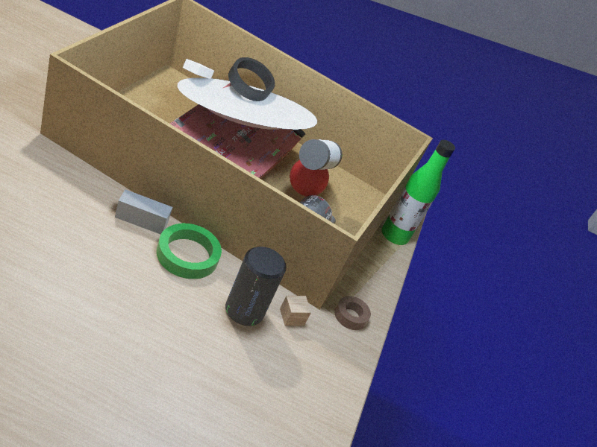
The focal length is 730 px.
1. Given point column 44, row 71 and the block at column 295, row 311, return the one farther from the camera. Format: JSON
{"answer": "point column 44, row 71"}
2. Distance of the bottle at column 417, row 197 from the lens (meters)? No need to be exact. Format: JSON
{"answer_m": 1.4}
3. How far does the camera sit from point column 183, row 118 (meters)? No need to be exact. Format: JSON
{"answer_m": 1.3}
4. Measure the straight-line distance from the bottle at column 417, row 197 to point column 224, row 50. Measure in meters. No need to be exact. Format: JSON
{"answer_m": 0.5}
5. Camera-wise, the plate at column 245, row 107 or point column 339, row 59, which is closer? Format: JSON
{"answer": "plate at column 245, row 107"}
